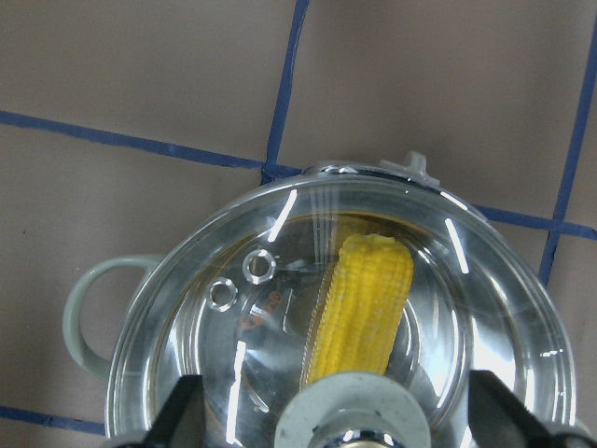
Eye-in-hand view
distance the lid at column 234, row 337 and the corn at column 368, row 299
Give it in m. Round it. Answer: around 0.10 meters
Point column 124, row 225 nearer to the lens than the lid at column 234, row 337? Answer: no
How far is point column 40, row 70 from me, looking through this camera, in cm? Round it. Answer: around 34 centimeters
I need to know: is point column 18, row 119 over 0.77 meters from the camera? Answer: no
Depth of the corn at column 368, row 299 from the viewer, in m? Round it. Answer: around 0.26 meters
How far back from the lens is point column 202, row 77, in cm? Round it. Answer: around 34 centimeters
